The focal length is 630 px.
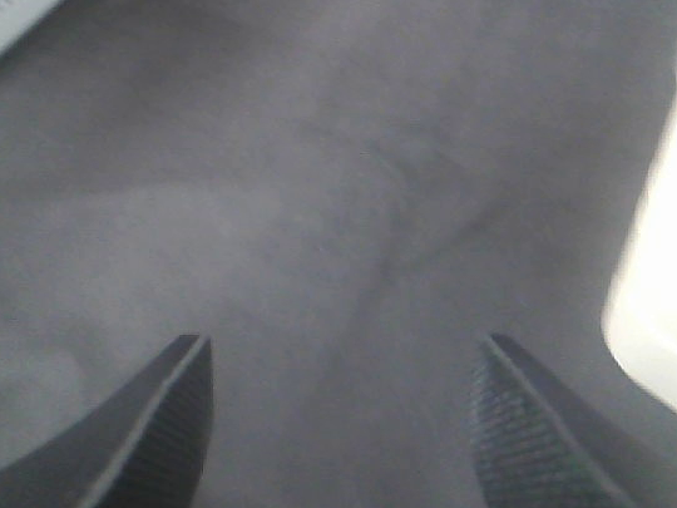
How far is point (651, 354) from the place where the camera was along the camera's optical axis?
12.34 inches

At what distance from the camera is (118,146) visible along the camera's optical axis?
47.7cm

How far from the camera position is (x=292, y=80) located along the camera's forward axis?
19.21 inches

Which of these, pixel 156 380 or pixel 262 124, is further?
pixel 262 124

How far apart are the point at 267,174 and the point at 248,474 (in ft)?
0.658

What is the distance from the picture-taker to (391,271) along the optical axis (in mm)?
398

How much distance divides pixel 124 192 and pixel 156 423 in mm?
395

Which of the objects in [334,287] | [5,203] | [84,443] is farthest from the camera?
[5,203]

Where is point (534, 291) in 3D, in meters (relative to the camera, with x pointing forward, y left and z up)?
(0.380, -0.118, -0.022)

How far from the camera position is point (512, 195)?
41.4 centimetres

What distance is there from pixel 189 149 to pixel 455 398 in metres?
0.262

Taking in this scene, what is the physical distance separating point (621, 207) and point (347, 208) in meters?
0.175

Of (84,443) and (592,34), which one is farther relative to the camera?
(592,34)

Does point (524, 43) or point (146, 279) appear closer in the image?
point (146, 279)

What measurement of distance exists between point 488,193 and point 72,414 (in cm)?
29.3

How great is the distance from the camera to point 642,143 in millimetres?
422

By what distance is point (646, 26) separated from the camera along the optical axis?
18.58 inches

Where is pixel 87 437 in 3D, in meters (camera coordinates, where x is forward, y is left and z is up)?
(0.082, 0.032, -0.023)

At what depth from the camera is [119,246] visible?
434mm

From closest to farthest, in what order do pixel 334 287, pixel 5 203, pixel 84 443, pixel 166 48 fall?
pixel 84 443, pixel 334 287, pixel 5 203, pixel 166 48

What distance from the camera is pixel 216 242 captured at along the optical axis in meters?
0.424

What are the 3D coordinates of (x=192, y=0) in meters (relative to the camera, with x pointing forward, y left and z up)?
(0.550, 0.130, 0.226)

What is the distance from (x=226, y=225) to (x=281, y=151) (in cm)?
7.0
